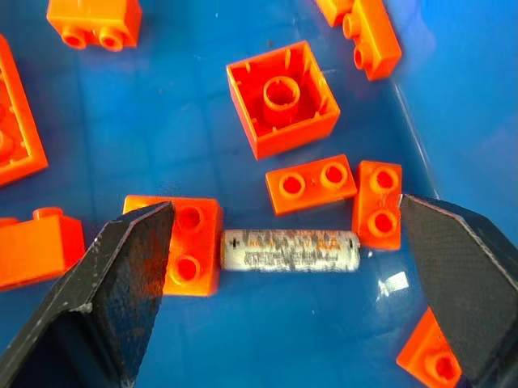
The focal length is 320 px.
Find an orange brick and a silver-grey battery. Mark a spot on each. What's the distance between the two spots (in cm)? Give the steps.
Orange brick: pixel (319, 182), depth ~ 11.3 cm
Silver-grey battery: pixel (269, 250), depth ~ 10.7 cm
Gap across the image ~ 2.9 cm
Depth gap = 11.3 - 10.7 = 0.6 cm
Distance = sqrt(gap across the image**2 + depth gap**2) = sqrt(2.9**2 + 0.6**2) = 3.0 cm
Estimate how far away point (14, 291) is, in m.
0.110
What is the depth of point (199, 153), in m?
0.126
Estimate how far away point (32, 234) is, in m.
0.102
